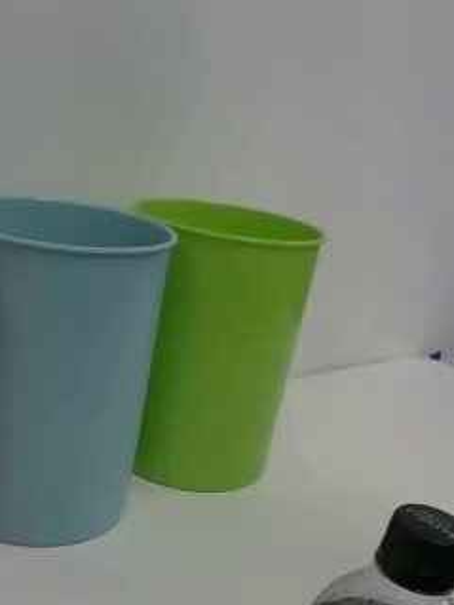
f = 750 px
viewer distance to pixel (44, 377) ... 47.9 cm
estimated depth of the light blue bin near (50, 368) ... 47.7 cm
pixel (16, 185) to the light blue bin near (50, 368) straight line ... 19.8 cm
